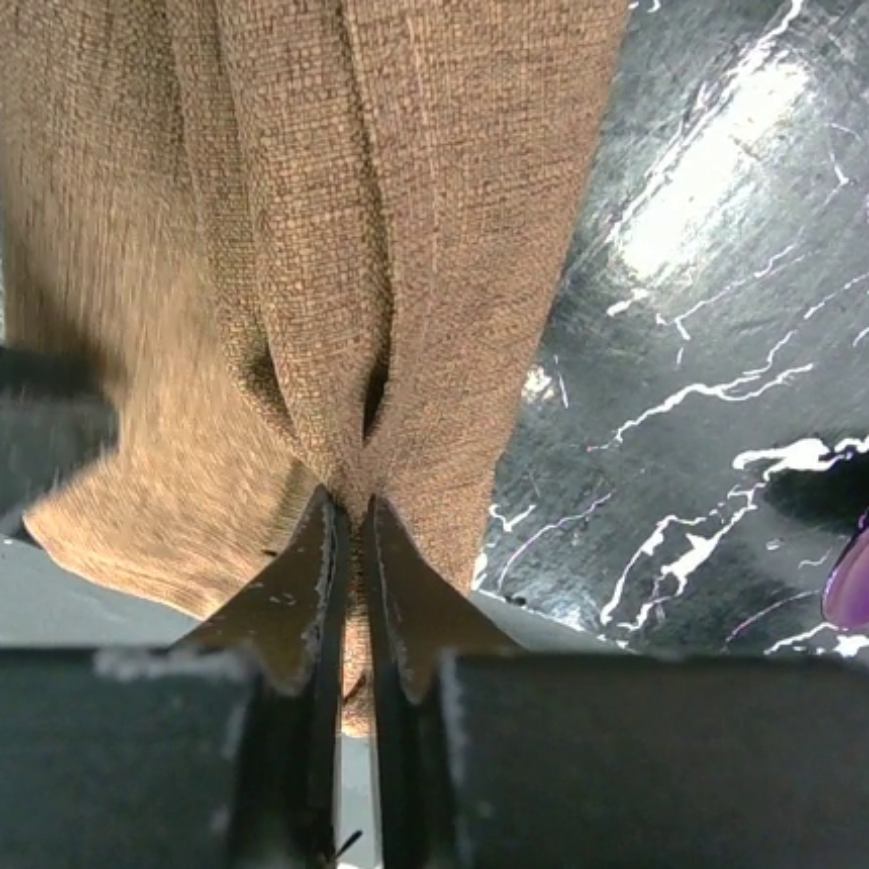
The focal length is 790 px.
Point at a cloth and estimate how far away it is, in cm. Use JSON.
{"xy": [298, 142], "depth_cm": 10.6}
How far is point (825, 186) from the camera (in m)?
0.14
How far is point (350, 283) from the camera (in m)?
0.11
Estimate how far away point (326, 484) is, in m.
0.13
